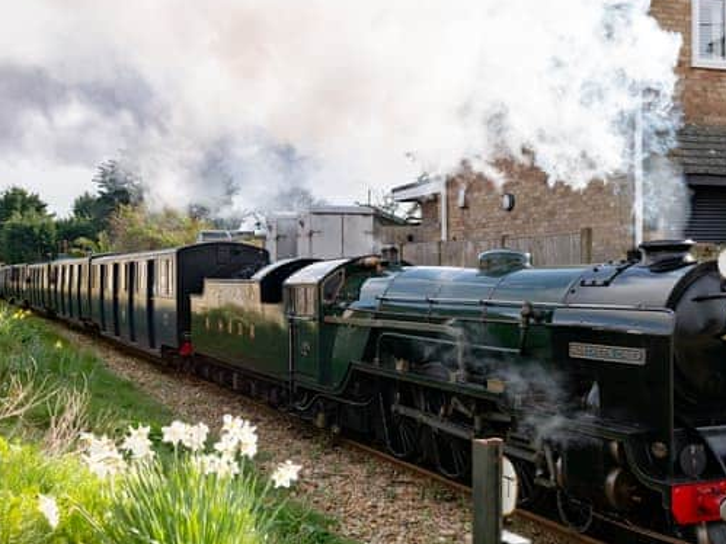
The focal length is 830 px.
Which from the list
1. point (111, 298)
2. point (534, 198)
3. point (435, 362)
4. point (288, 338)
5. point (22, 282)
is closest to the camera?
point (435, 362)

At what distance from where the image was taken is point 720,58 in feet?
40.5

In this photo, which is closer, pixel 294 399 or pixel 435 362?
pixel 435 362

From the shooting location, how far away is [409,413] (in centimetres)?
819

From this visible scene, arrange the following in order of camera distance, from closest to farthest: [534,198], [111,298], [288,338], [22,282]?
[288,338], [534,198], [111,298], [22,282]

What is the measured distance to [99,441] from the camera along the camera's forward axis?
4.20 m

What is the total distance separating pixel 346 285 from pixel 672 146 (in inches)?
206

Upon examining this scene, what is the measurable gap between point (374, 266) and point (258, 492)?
3.19 metres

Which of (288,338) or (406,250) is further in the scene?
(406,250)

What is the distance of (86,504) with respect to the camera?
15.8 feet

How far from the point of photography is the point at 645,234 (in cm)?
1146

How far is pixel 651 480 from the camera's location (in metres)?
5.21

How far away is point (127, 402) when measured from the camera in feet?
38.8

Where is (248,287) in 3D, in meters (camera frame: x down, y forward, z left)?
(0.22, 12.07, 1.66)

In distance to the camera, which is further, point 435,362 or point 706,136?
point 706,136

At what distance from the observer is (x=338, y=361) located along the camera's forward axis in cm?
948

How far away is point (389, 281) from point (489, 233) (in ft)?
23.6

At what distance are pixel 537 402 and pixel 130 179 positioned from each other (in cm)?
5174

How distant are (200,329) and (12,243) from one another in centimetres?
5709

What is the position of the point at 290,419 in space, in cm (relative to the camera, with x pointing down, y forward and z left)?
(205, 1158, 100)

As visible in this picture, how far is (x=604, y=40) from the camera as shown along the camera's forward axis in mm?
11477

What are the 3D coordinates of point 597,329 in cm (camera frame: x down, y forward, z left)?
(40, 573, -163)

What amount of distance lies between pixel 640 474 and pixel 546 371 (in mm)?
1274
